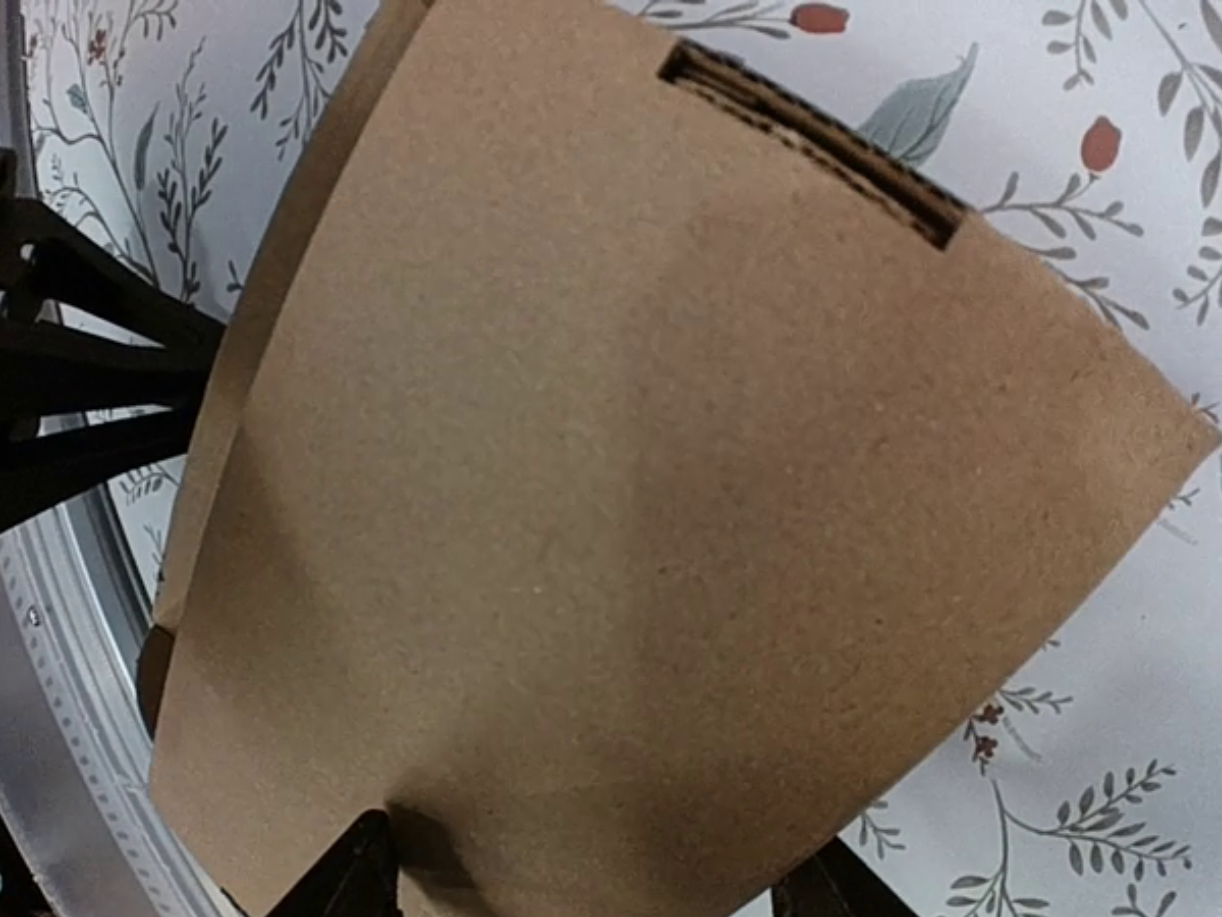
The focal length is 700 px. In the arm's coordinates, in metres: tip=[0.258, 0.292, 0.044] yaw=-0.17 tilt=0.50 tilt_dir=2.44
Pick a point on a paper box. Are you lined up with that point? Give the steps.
Paper box: at (669, 463)
Where the gripper would land: (583, 844)
Offset right in the picture ~ 0.016 m
Offset up in the picture ~ 0.059 m
Picture right, in the arm's axes = (cos(yaw), sin(yaw)) = (cos(-0.17), sin(-0.17)) = (0.986, -0.169)
Picture up, in the arm's axes = (-sin(yaw), cos(yaw)) = (0.169, 0.986)
Move = offset right * picture right + offset up * picture up = 0.016 * (0.986, -0.169) + 0.059 * (0.169, 0.986) = (0.026, 0.055) m
Target = tip + move = (0.258, 0.292) + (0.026, 0.055) = (0.284, 0.347) m
Length of the move = sqrt(0.026**2 + 0.055**2) = 0.061 m
Lined up (within 0.02 m)? 0.061 >= 0.02, so no
